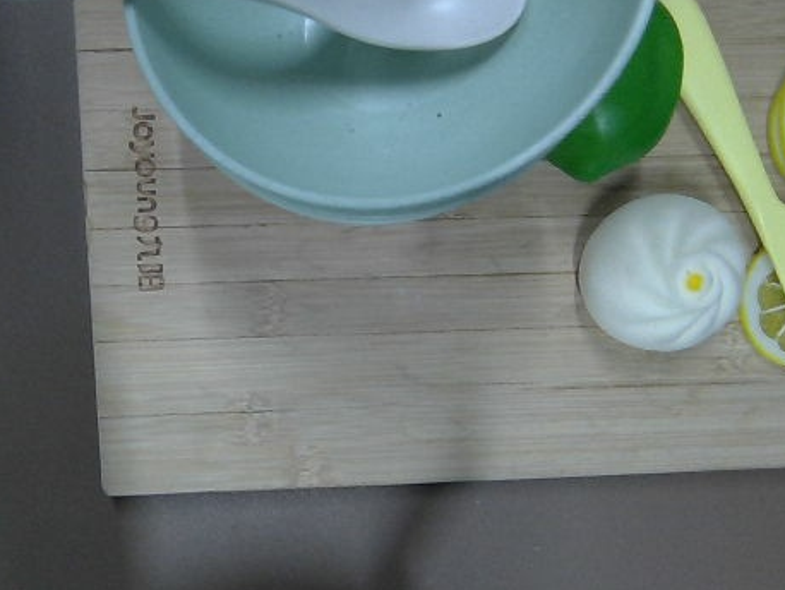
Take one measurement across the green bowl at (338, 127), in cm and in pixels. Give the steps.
Actual span ≈ 12.2 cm
Opposite edges: (136, 53), (631, 53)
Span in pixels = 631 - 136 = 495 px
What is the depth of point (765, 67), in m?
0.31
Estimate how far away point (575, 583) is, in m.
0.34
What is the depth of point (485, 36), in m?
0.24
